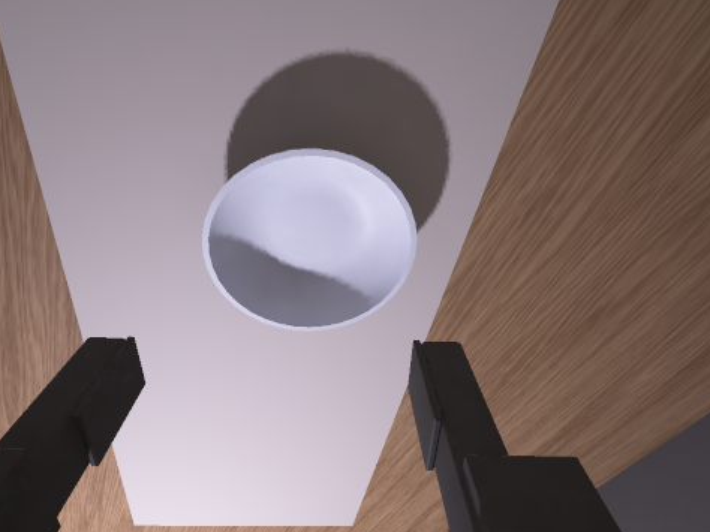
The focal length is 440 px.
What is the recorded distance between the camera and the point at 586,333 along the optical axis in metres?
0.32

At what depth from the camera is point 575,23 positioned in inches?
7.98

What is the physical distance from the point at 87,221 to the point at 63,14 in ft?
0.31

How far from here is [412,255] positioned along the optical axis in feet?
0.75

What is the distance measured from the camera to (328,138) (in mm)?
217

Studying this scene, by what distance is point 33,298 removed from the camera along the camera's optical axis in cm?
25.1

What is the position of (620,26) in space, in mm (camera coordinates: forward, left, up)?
(206, -113, 102)

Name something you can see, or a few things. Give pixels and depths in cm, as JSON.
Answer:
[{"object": "bowl", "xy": [309, 239], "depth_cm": 24.3}]

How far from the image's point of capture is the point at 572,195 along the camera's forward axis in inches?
9.91

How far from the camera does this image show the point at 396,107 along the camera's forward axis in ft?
0.70

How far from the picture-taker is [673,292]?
30.3cm

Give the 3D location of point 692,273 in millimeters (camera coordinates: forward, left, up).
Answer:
(295, -213, -6)

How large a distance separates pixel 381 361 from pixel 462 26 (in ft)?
0.68

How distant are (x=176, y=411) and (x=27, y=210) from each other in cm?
17.4
